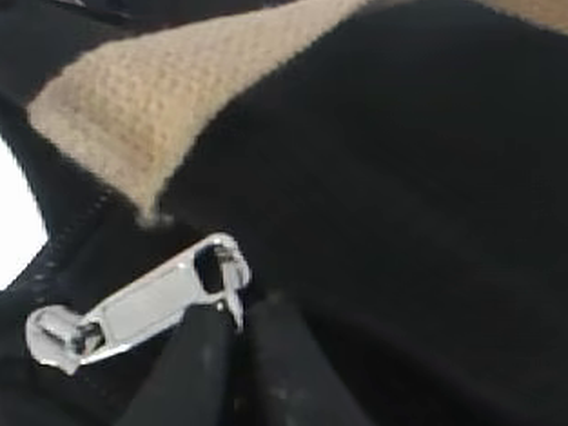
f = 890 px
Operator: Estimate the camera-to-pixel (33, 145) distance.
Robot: Estimated at 11.6cm.
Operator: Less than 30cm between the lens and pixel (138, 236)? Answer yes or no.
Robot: yes
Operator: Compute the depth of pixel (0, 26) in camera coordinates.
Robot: Its depth is about 12.3cm.
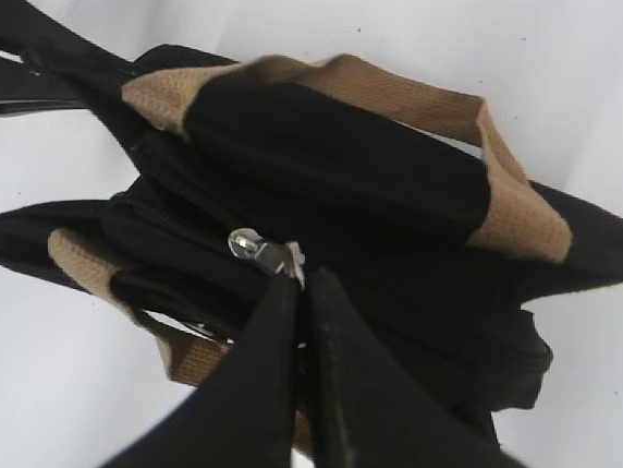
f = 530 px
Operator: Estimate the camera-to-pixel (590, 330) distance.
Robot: Estimated at 33.4cm.
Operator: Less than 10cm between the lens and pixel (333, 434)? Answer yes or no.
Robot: yes
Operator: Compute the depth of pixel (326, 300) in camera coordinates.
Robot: Its depth is about 10.3cm.
